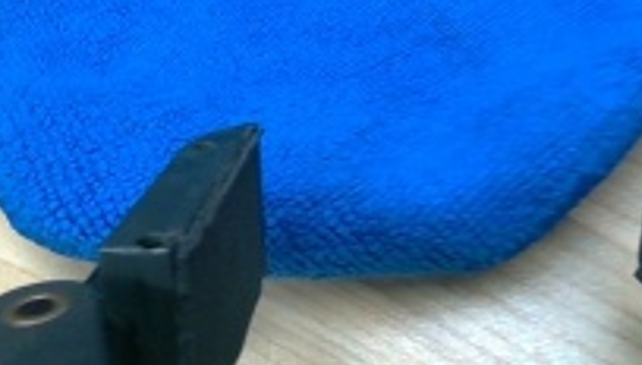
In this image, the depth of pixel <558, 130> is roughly 0.105 m.
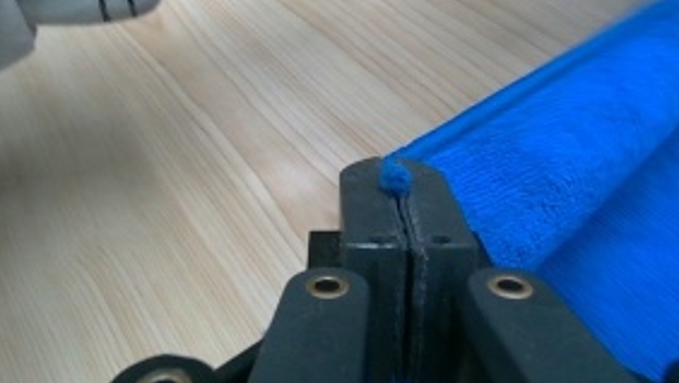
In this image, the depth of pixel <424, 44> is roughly 0.232 m.
